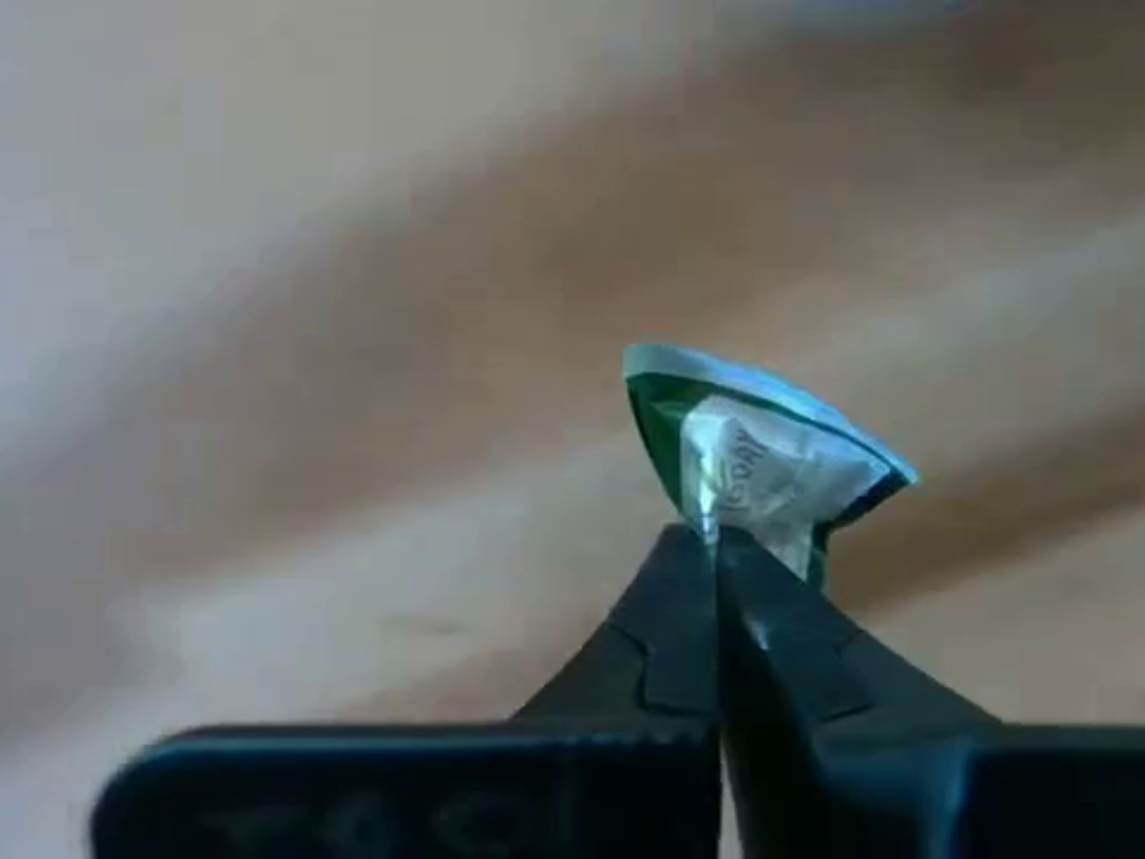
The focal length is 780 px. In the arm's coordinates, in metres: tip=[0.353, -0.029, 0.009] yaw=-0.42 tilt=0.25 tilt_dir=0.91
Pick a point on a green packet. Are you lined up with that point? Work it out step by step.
Green packet: pixel (769, 466)
Where the gripper would land: (706, 551)
Gap right in the picture ≈ 0.007 m
Gap up in the picture ≈ 0.015 m
Picture right, in the arm's axes = (cos(yaw), sin(yaw)) = (cos(-0.42), sin(-0.42)) = (0.913, -0.408)
Picture up, in the arm's axes = (-sin(yaw), cos(yaw)) = (0.408, 0.913)
Move = gap right × picture right + gap up × picture up = 0.007 × (0.913, -0.408) + 0.015 × (0.408, 0.913) = (0.013, 0.011) m
Goal = tip + move = (0.353, -0.029) + (0.013, 0.011) = (0.366, -0.018) m
Length of the move = √(0.013² + 0.011²) = 0.017 m
Lined up (within 0.02 m)? 0.017 < 0.02, so yes
